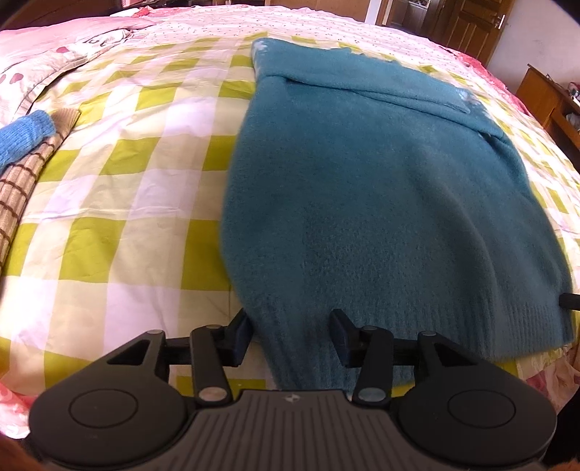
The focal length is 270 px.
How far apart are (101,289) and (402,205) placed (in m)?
0.241

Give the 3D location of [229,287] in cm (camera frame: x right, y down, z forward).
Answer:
(-4.0, 2.3, 17.2)

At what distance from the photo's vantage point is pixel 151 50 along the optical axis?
41.2 centimetres

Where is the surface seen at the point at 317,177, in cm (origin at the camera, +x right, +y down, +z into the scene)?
(2.0, -5.8, 20.7)

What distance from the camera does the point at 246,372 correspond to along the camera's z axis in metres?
0.141

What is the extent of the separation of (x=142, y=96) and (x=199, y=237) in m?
0.230

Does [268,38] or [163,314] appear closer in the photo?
[163,314]

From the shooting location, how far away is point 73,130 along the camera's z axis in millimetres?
245

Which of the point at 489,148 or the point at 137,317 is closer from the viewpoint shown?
the point at 137,317

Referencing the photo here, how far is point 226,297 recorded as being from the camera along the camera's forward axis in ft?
0.550

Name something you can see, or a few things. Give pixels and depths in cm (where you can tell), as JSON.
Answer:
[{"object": "green-and-white checked bed cover", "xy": [127, 181], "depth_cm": 20.4}, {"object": "beige checked cloth", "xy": [18, 196]}, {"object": "teal knitted sweater", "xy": [381, 203], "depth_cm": 20.4}]

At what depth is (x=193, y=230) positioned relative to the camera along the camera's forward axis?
18.9cm

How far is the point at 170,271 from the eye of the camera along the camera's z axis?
17.1 cm

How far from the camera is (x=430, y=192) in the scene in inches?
8.57

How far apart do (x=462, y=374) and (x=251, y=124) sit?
0.241 m

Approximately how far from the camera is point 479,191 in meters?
0.238

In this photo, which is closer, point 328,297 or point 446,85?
point 328,297

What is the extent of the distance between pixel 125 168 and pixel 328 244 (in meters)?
0.199
